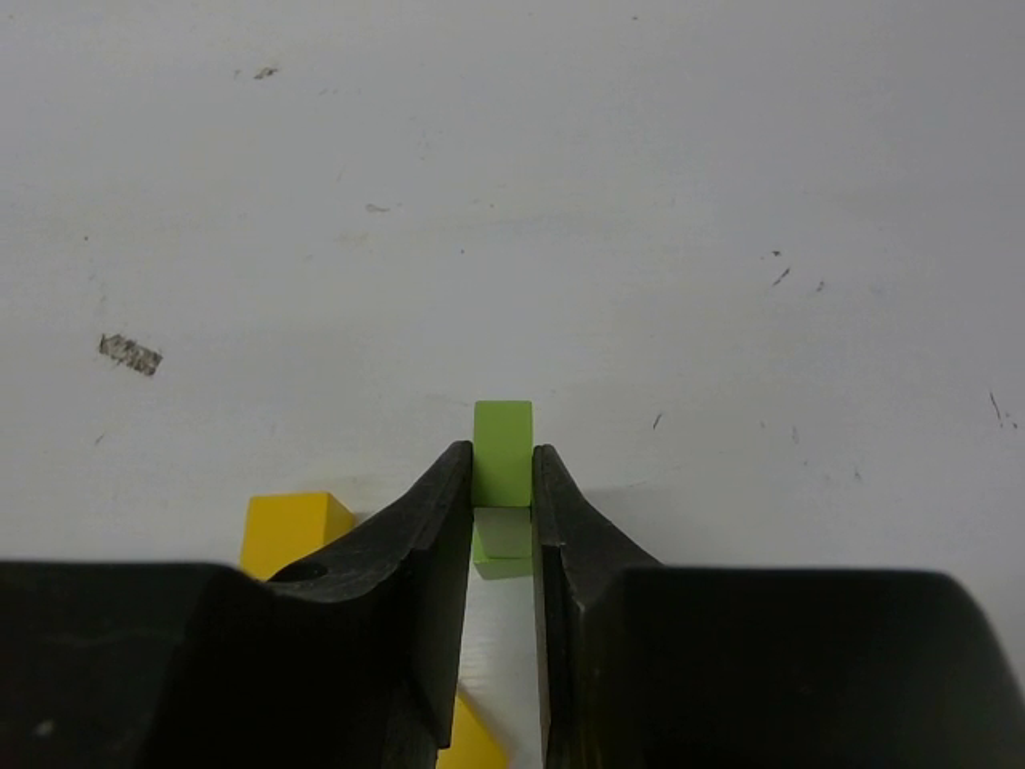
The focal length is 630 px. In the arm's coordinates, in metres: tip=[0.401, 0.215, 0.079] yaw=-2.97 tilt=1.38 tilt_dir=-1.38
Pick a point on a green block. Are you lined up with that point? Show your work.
Green block: pixel (503, 423)
Where the gripper would land, going straight down: (501, 460)
Gap right in the picture ≈ 0.002 m
Gap up in the picture ≈ 0.003 m
Picture right, in the arm's axes = (cos(yaw), sin(yaw)) = (cos(-2.97), sin(-2.97)) = (-0.985, -0.171)
Picture up, in the arm's axes = (-sin(yaw), cos(yaw)) = (0.171, -0.985)
Move = gap right × picture right + gap up × picture up = 0.002 × (-0.985, -0.171) + 0.003 × (0.171, -0.985) = (-0.001, -0.003) m
New position = tip + move = (0.401, 0.215) + (-0.001, -0.003) = (0.400, 0.212) m
Length of the move = √((-0.001)² + (-0.003)²) = 0.003 m
Lined up (within 0.02 m)? 0.003 < 0.02, so yes
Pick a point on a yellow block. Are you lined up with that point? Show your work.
Yellow block: pixel (290, 527)
Where the gripper would land, going straight down: (501, 460)
Gap right in the picture ≈ -0.067 m
Gap up in the picture ≈ -0.005 m
Picture right, in the arm's axes = (cos(yaw), sin(yaw)) = (cos(-2.97), sin(-2.97)) = (-0.985, -0.171)
Picture up, in the arm's axes = (-sin(yaw), cos(yaw)) = (0.171, -0.985)
Move = gap right × picture right + gap up × picture up = -0.067 × (-0.985, -0.171) + (-0.005) × (0.171, -0.985) = (0.065, 0.016) m
New position = tip + move = (0.401, 0.215) + (0.065, 0.016) = (0.466, 0.231) m
Length of the move = √(0.065² + 0.016²) = 0.067 m
Lined up (within 0.02 m)? 0.067 ≥ 0.02, so no
